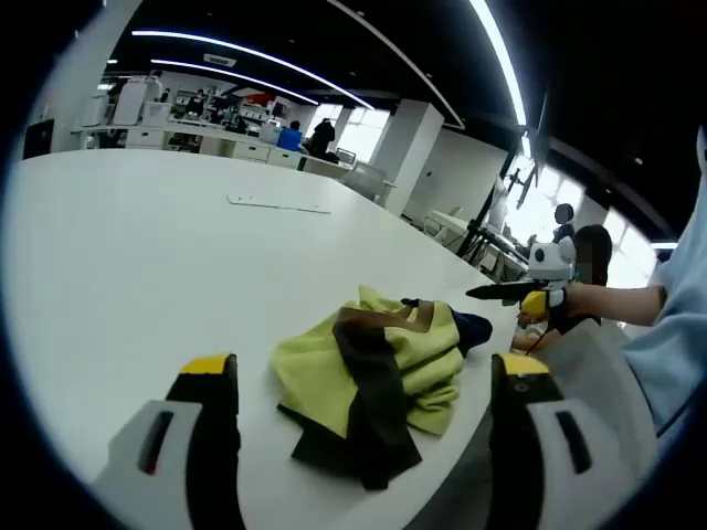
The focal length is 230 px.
From where the picture was taken, pixel (x=215, y=290) is about 0.22 m away.
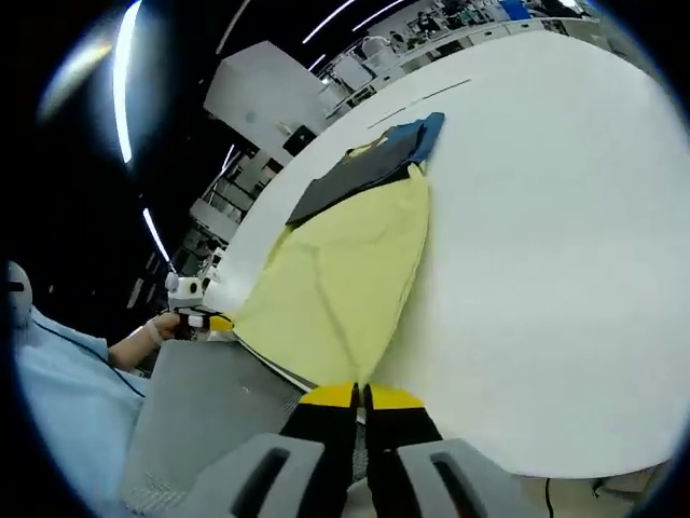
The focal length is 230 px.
From where the picture was taken, pixel (x=443, y=362) is about 0.12 m away.
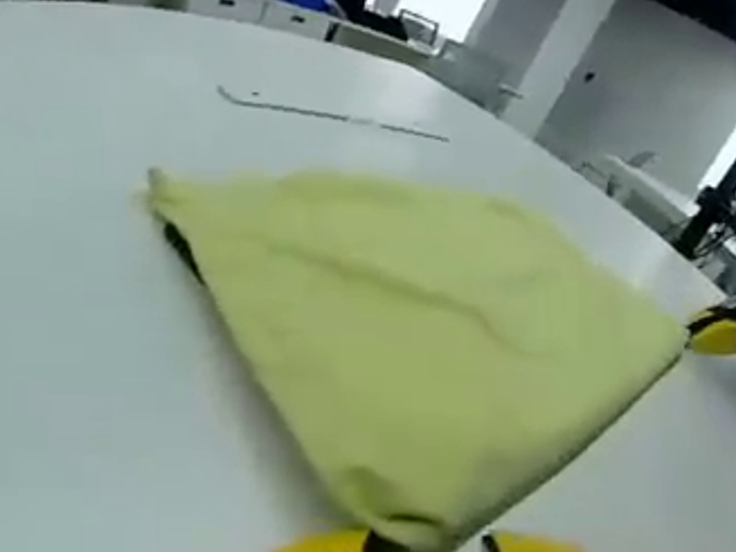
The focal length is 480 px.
From where the picture was taken, pixel (x=644, y=107) is about 4.01 m away.
